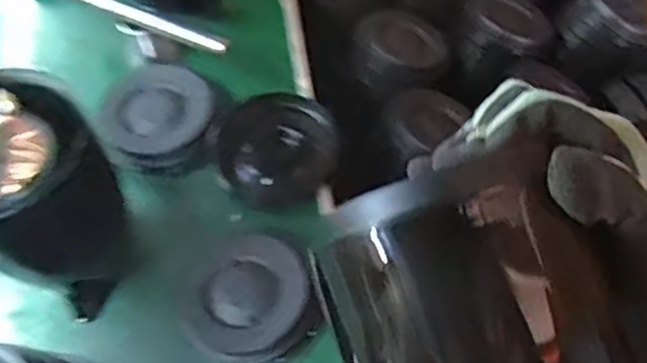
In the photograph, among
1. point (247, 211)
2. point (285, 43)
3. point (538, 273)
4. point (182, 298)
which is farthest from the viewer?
point (285, 43)

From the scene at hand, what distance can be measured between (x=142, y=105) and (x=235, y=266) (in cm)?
21.4

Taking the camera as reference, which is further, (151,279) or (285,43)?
(285,43)

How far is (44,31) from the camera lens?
0.83 meters

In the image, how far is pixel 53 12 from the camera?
832 mm

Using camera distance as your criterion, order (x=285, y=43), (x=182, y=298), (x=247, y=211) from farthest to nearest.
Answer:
(x=285, y=43)
(x=247, y=211)
(x=182, y=298)

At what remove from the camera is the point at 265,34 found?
2.587 feet

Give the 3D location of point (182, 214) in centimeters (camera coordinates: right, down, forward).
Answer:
(-13.6, 3.3, 68.2)

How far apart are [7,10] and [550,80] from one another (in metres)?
0.65

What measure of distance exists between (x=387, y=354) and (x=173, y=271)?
38.7cm

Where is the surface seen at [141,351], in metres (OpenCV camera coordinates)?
(-0.159, 0.151, 0.615)

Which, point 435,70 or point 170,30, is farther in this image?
point 435,70

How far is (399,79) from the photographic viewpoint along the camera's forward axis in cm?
78.5

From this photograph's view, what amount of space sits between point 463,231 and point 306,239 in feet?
1.17

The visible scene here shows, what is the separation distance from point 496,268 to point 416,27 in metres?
0.61

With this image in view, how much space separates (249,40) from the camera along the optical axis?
78.5cm

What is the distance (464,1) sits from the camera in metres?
0.87

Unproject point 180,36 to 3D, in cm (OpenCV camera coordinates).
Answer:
(-14.4, -14.8, 72.0)

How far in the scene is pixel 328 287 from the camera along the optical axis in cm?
28.5

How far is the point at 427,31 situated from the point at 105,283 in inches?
18.62

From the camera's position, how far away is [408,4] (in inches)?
34.22

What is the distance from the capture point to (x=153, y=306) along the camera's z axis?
0.62 meters

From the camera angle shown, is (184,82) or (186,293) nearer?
(186,293)
